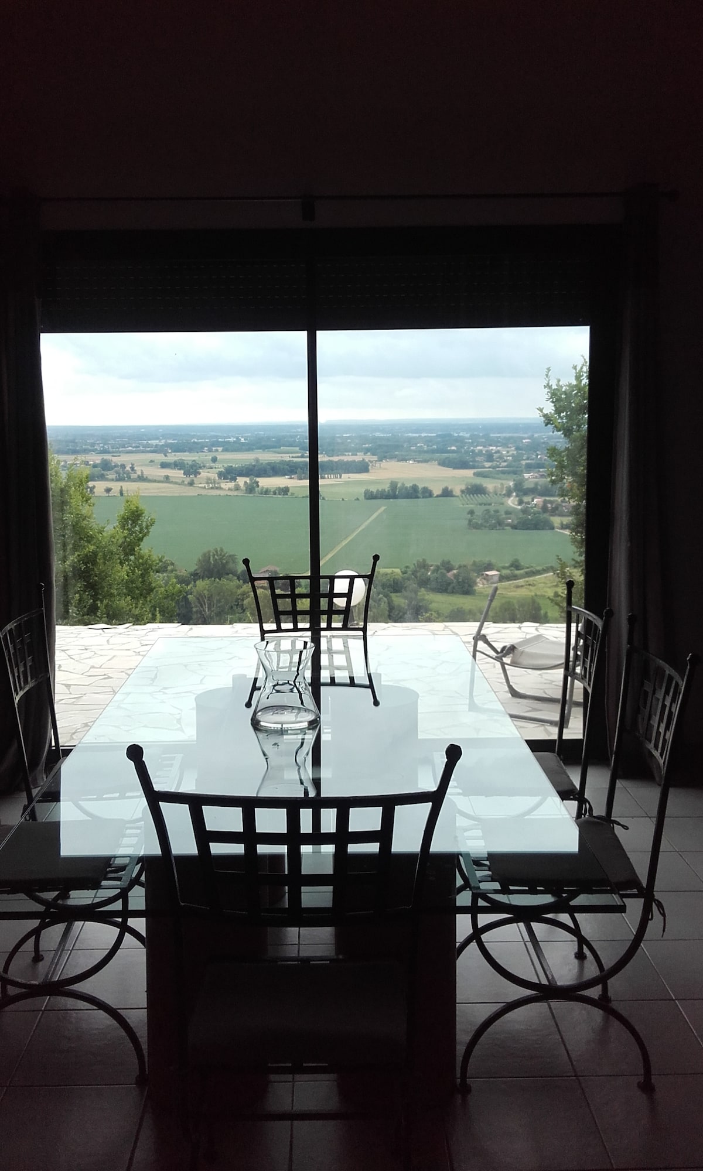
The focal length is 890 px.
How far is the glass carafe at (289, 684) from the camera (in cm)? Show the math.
Opposite edges: (285, 636), (285, 732)
Actual span ≈ 26.0 cm
Span in pixels = 732 - 636 = 96 px
Depth = focal length × actual span / span in pixels = 890 × 26.0 / 96 = 241.0 cm
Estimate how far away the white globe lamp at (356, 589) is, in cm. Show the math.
Opposite edges: (352, 571), (352, 608)
Actual span ≈ 16.3 cm
Span in pixels = 608 - 571 = 37 px
Depth = focal length × actual span / span in pixels = 890 × 16.3 / 37 = 392.1 cm
